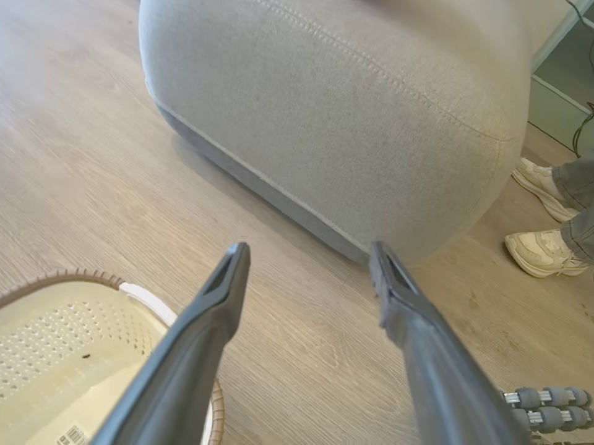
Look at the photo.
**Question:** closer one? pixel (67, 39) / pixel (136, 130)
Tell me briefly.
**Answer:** Between pixel (67, 39) and pixel (136, 130), the lens is nearest to pixel (136, 130).

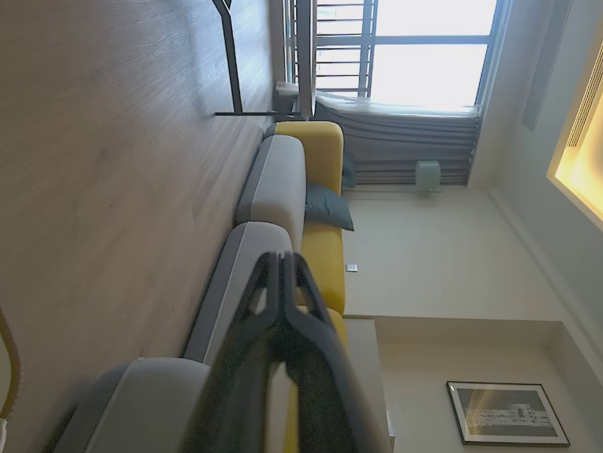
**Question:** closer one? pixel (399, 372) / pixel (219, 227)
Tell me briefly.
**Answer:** Between pixel (399, 372) and pixel (219, 227), the lens is nearest to pixel (219, 227).

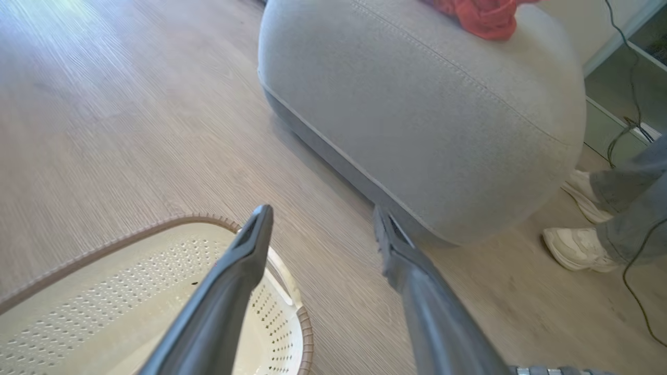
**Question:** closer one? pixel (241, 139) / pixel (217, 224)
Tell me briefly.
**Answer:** Between pixel (241, 139) and pixel (217, 224), the lens is nearest to pixel (217, 224).

